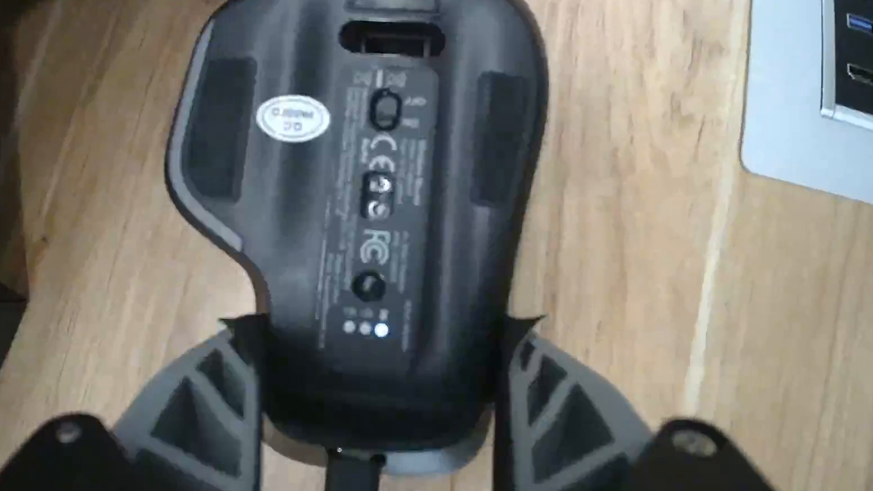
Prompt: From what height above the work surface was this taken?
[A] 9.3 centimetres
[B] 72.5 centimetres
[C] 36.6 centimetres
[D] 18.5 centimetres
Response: [D]

